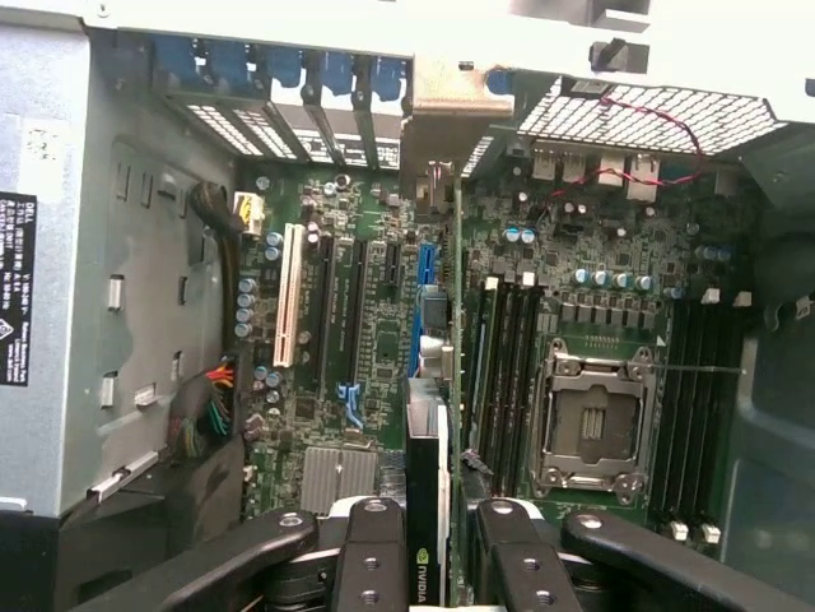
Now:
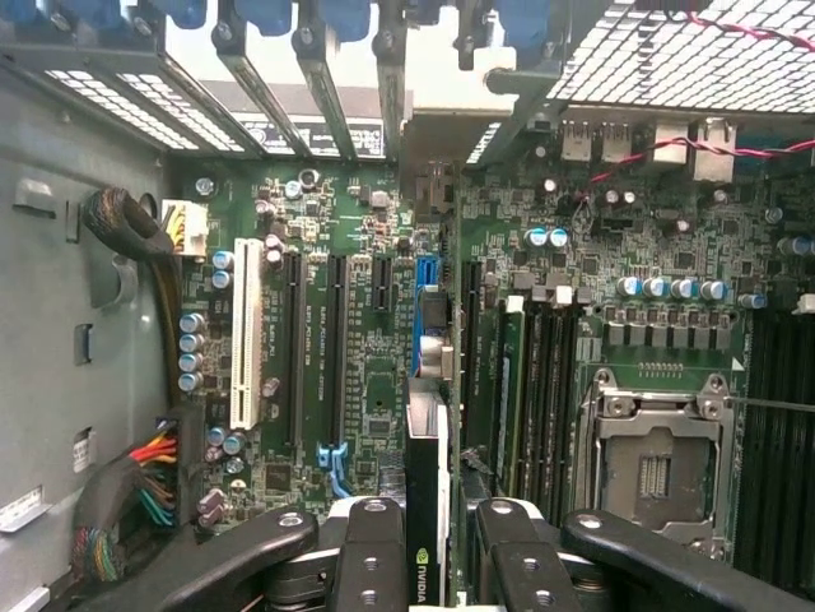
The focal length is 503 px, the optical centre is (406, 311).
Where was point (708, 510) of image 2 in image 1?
[633, 451]
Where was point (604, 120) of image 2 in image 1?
[565, 150]
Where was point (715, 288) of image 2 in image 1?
[644, 281]
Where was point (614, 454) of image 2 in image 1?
[562, 404]
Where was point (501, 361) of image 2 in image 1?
[479, 327]
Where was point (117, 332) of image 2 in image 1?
[200, 285]
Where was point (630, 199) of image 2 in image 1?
[583, 210]
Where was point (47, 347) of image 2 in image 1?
[165, 288]
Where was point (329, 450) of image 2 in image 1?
[346, 387]
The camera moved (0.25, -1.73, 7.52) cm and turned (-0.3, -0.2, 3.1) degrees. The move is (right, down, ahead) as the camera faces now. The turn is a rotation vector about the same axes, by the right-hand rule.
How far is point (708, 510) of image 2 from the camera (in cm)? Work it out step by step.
In image 1: (633, 451)
Lens distortion: small
Corrected for the turn = (633, 451) rotated by (0.3, 0.2, -3.1) degrees = (642, 436)
Shift in y = 436 − 510 = -74 px
Pixels from centre = 436 − 311 = 125 px
Depth = (focal length × move down − pixels from centre × move ahead) / shift = (503 × (-1.73) − 125 × 7.52) / (-74) = (-870.19 − 940) / (-74) = -1810.19 / (-74) = 24.5 cm
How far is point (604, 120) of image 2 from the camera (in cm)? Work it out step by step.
In image 1: (565, 150)
Lens distortion: small
Corrected for the turn = (565, 150) rotated by (0.3, 0.2, -3.1) degrees = (558, 138)
Shift in x = 558 − 604 = -46 px
Pixels from centre = 558 − 406 = 152 px
Depth = (focal length × move right − pixels from centre × move ahead) / shift = (503 × 0.25 − 152 × 7.52) / (-46) = (125.75 − 1143.04) / (-46) = -1017.29 / (-46) = 22.1 cm
